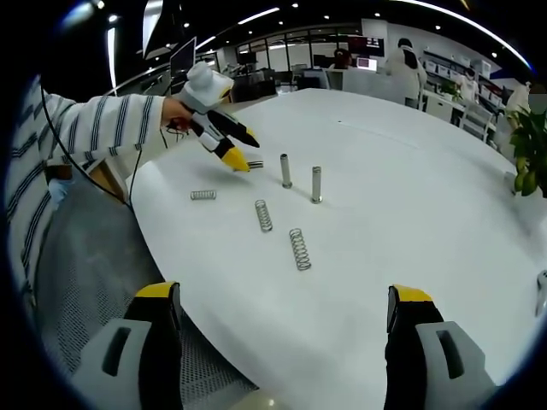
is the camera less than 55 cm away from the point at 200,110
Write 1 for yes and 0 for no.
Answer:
1
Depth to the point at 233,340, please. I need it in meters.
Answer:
Depth: 0.147 m.
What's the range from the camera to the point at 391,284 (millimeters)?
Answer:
Approximately 167 mm.
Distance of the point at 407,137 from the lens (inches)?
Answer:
About 16.4 in.
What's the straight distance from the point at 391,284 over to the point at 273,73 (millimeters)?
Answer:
Looks like 5864 mm.
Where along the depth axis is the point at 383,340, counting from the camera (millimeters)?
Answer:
125 mm, roughly.
